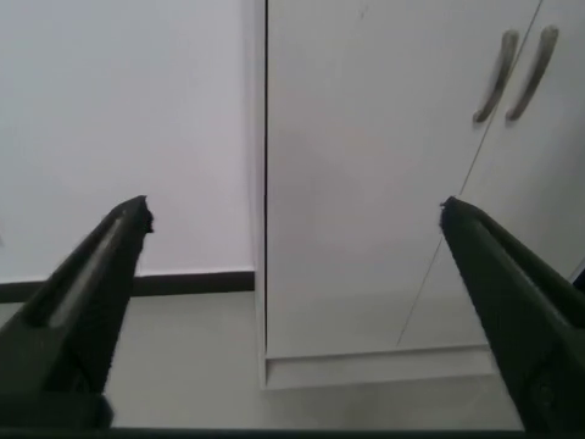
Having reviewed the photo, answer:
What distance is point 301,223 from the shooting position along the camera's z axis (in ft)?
1.595

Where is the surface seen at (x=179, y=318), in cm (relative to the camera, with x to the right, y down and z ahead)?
(-25.8, 22.6, 88.6)

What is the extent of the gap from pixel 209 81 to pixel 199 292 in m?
0.504

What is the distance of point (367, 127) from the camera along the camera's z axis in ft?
1.350

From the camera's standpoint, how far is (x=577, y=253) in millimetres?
603

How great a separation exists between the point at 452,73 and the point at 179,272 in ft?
2.294

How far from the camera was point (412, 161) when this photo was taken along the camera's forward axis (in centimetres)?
45.2

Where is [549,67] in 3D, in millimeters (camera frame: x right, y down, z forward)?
(248, -147, 402)

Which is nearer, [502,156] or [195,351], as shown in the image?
[502,156]

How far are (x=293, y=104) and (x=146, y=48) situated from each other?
33.1 centimetres

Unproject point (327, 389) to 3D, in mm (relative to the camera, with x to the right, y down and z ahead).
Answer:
(70, 352, 821)

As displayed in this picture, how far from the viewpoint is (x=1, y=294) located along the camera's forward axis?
0.846 metres

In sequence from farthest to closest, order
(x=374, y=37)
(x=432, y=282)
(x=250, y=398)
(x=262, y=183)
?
(x=250, y=398) > (x=432, y=282) > (x=262, y=183) > (x=374, y=37)

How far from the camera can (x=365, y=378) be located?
836mm

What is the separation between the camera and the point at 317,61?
0.356 metres

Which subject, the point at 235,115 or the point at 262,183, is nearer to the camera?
the point at 262,183

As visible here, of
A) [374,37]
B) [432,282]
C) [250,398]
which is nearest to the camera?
[374,37]

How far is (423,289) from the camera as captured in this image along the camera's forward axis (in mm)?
621

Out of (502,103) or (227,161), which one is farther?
(227,161)

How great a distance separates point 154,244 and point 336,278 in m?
0.441

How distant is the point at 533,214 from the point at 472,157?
0.148 meters

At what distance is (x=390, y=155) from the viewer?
440mm

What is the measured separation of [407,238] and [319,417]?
453mm
